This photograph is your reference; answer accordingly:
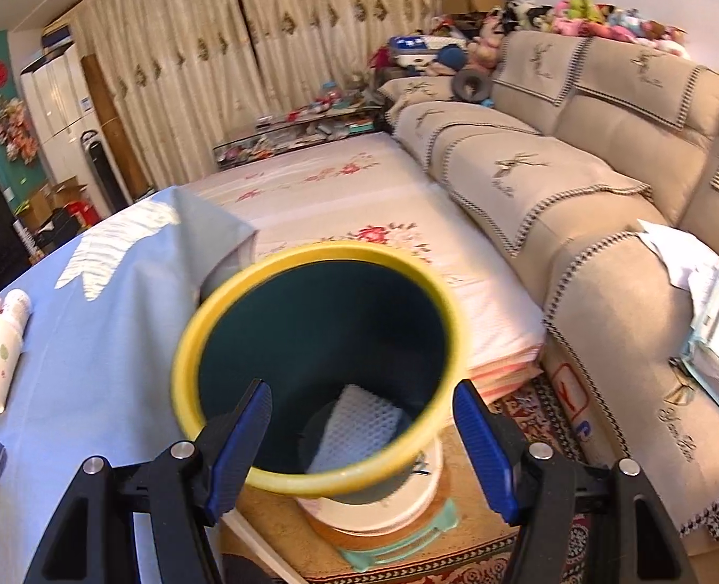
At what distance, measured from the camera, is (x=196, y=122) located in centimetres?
220.3

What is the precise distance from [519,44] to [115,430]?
2.085 m

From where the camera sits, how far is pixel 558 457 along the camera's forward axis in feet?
0.213

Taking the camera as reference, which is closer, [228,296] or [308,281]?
[228,296]

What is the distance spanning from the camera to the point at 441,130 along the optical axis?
4.138 ft

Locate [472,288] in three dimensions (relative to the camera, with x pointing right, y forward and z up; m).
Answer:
(0.326, 0.910, 0.013)

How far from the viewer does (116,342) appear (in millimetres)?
202

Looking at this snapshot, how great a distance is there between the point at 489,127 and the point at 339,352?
4.132 feet

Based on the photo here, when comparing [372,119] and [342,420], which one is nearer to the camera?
[342,420]

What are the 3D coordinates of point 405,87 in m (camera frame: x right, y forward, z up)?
(0.269, 1.662, 1.215)

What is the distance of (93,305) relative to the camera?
249 mm

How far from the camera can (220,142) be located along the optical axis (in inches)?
92.90

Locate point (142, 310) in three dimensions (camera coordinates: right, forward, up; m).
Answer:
(-0.185, 0.235, -0.014)

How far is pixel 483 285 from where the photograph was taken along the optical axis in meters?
0.909

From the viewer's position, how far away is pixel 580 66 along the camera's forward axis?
923 mm

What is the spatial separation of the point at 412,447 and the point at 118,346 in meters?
0.222

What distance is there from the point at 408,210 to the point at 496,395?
800 mm

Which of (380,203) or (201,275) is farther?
(380,203)

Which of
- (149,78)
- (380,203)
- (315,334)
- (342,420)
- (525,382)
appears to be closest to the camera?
(315,334)

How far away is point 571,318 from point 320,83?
8.562ft

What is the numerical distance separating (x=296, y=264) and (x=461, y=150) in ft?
3.305

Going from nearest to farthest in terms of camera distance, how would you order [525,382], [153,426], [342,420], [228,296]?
[153,426]
[228,296]
[342,420]
[525,382]

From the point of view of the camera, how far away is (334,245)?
318mm
